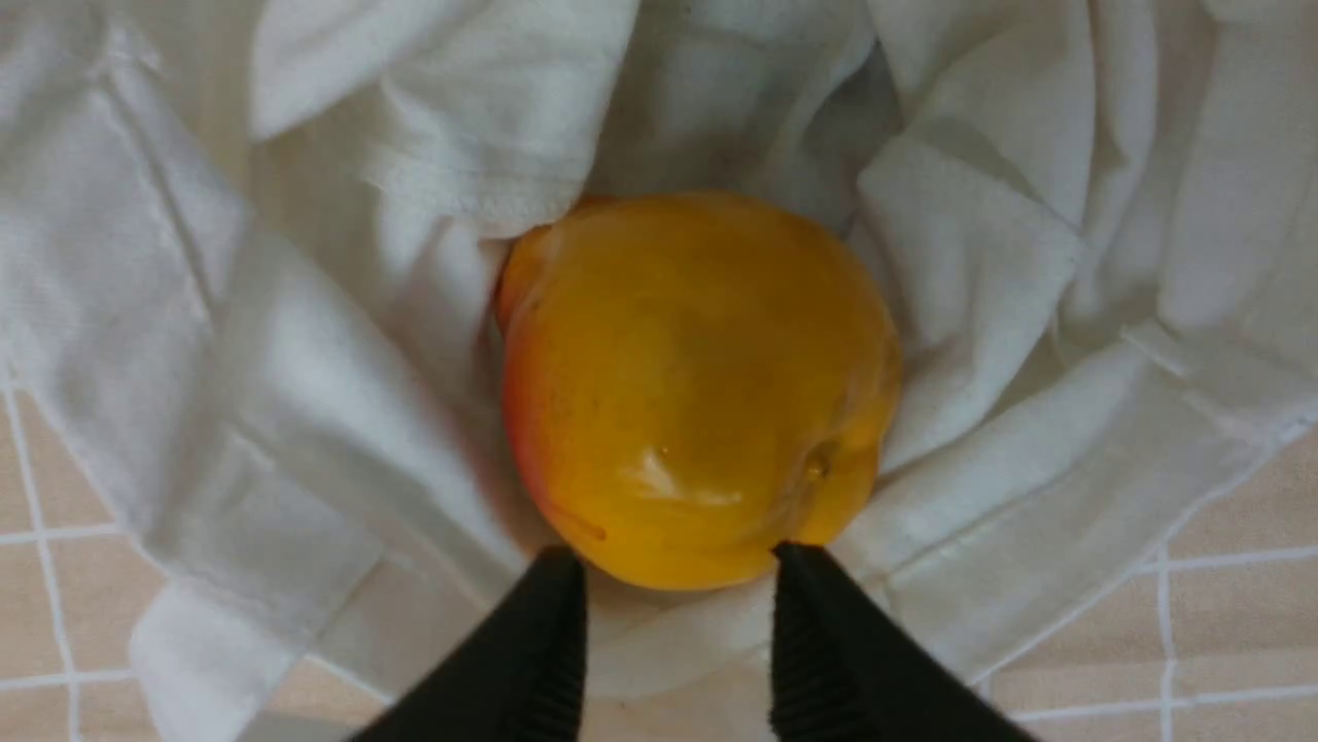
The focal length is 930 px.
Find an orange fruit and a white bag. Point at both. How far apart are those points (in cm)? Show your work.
Orange fruit: pixel (702, 362), depth: about 15.3 cm
White bag: pixel (285, 161), depth: about 16.0 cm
Gap in the image plane: about 7.9 cm
Depth gap = 16.0 - 15.3 = 0.7 cm
Straight-line distance = sqrt(gap in the image plane^2 + depth gap^2) = sqrt(7.9^2 + 0.7^2) = 7.9 cm
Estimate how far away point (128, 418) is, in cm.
13.5
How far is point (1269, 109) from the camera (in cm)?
15.5
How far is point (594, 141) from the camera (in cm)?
18.3
